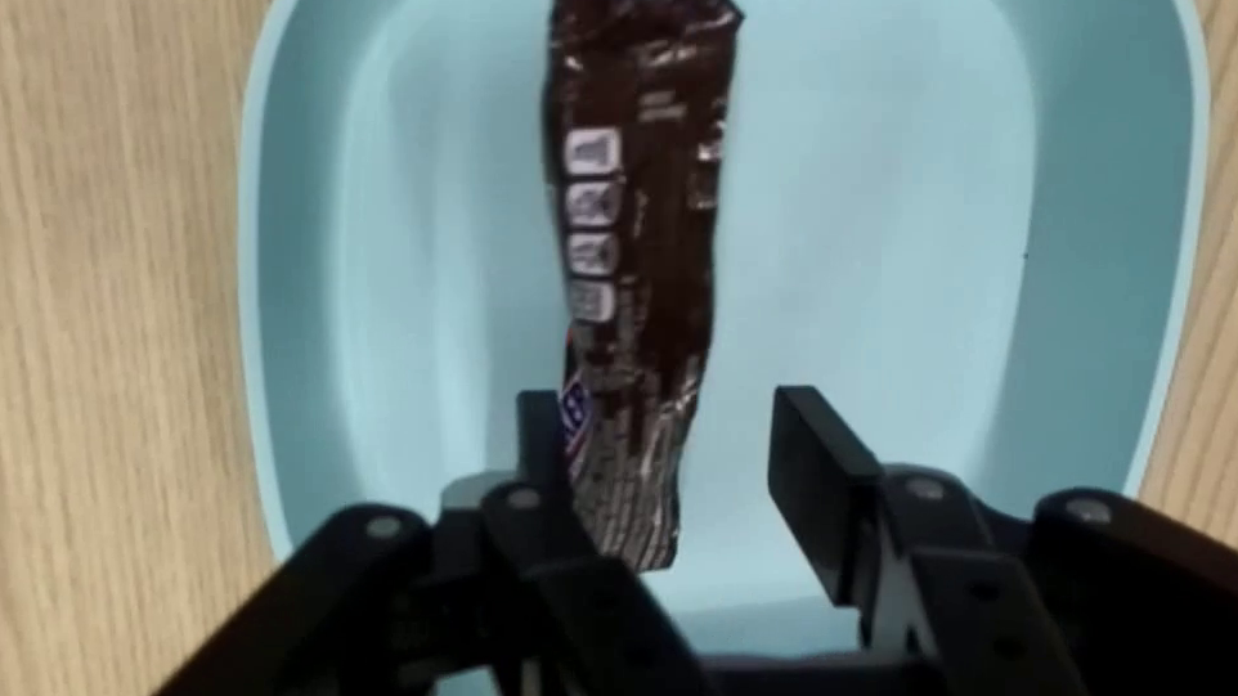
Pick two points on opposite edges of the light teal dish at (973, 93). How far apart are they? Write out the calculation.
Actual size ~ 18.5 cm
Opposite edges: (240, 275), (1189, 275)
Size in the image = 1189 - 240 = 949 px
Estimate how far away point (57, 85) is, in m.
0.187
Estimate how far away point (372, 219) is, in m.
0.199
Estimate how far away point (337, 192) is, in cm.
19.5
